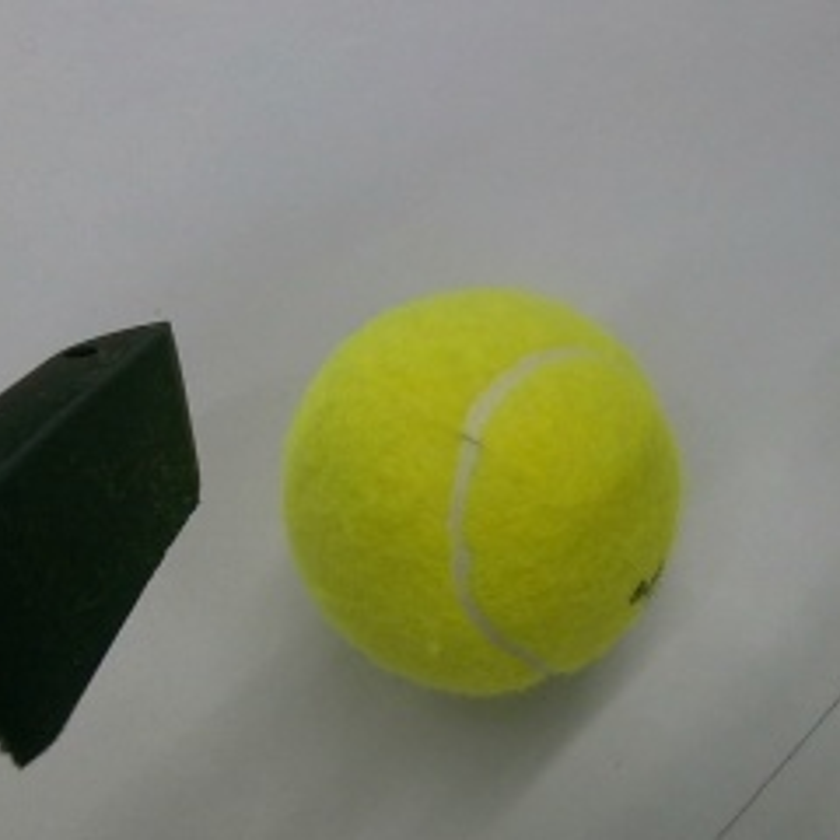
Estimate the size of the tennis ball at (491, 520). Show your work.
Real span ≈ 6.0 cm
Edge pixels: (413, 301), (547, 677)
Span in pixels = √((547 - 413)² + (677 - 301)²) = 399 px
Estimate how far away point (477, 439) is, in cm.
10.0
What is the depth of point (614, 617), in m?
0.112
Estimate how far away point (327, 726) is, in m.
0.142
